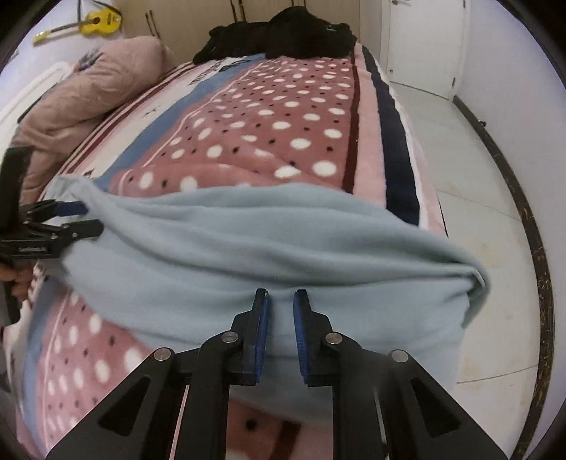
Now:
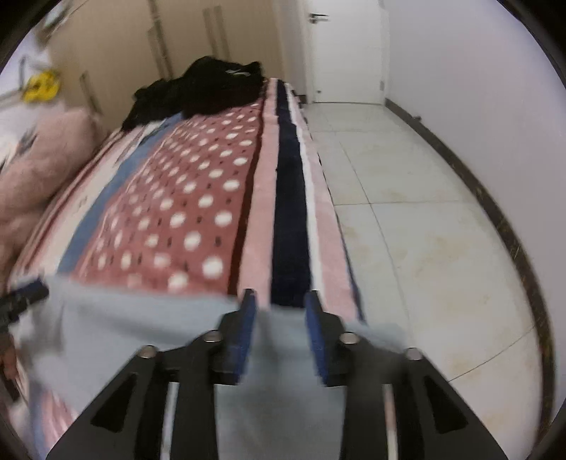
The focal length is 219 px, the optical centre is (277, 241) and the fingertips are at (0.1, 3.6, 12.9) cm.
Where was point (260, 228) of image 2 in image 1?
[371, 149]
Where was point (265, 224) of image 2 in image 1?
[375, 147]
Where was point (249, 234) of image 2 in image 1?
[360, 151]
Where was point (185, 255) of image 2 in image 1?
[292, 153]
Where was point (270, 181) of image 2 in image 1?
[374, 118]
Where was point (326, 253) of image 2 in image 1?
[426, 190]
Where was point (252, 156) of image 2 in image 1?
[352, 96]
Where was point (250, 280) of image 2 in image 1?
[365, 186]
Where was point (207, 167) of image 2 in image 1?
[307, 94]
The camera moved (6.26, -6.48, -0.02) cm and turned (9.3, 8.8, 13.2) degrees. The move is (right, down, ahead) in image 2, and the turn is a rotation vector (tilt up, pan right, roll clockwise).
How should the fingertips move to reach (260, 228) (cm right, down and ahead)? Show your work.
Same point in image 1: (371, 149)
Lens distortion: too large to triangulate
Depth: about 22.7 cm
Right of the camera = (x - centre x) * depth / focal length = (260 - 277) * 22.7 / 219 = -1.8 cm
Down from the camera = (y - centre y) * depth / focal length = (228 - 241) * 22.7 / 219 = -1.3 cm
Offset = (right, down, depth) - fingertips = (-1.8, -1.3, 22.7) - (0.1, 3.6, 12.9) = (-1.9, -4.9, 9.8) cm
Between the fingers? no
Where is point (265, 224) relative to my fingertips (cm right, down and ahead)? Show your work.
Same point in image 1: (375, 147)
Lens distortion: too large to triangulate
Depth: about 23.0 cm
Right of the camera = (x - centre x) * depth / focal length = (265 - 277) * 23.0 / 219 = -1.3 cm
Down from the camera = (y - centre y) * depth / focal length = (224 - 241) * 23.0 / 219 = -1.8 cm
Offset = (right, down, depth) - fingertips = (-1.3, -1.8, 23.0) - (0.1, 3.6, 12.9) = (-1.4, -5.4, 10.1) cm
Between the fingers? no
